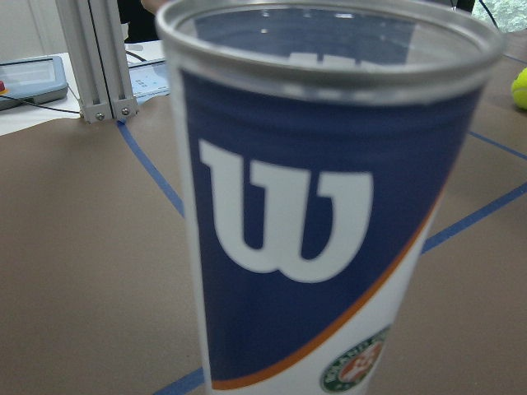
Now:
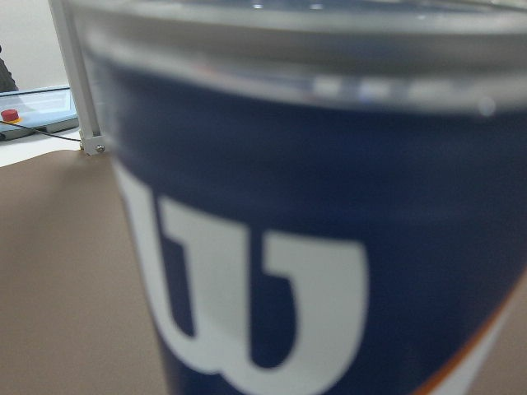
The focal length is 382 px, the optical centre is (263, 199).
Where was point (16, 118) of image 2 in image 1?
[2, 89]
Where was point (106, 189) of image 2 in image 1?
[111, 153]
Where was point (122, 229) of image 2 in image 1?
[132, 188]
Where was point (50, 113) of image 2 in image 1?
[36, 85]
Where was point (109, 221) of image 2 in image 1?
[119, 181]
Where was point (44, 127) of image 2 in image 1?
[31, 99]
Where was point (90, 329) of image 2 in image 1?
[117, 270]
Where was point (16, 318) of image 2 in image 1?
[48, 264]
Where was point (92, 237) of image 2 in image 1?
[105, 195]
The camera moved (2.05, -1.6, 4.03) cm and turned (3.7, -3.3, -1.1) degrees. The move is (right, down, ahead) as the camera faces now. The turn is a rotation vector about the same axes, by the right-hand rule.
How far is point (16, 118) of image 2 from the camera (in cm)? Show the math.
Same point in image 1: (2, 89)
Lens distortion: small
Corrected for the turn = (2, 89) rotated by (-3.7, 3.3, 1.1) degrees = (39, 114)
Disparity in x = 39 − 16 = 23 px
Pixels from centre = 39 − 263 = -224 px
Depth = (focal length × move right − pixels from centre × move ahead) / disparity = (382 × 2.05 − (-224) × 4.03) / 23 = (783.1 − (-902.72)) / 23 = 1685.82 / 23 = 73.3 cm
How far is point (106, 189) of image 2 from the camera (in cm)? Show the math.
Same point in image 1: (111, 153)
Lens distortion: small
Corrected for the turn = (111, 153) rotated by (-3.7, 3.3, 1.1) degrees = (137, 176)
Disparity in x = 137 − 106 = 31 px
Pixels from centre = 137 − 263 = -126 px
Depth = (focal length × move right − pixels from centre × move ahead) / disparity = (382 × 2.05 − (-126) × 4.03) / 31 = (783.1 − (-507.78)) / 31 = 1290.88 / 31 = 41.6 cm
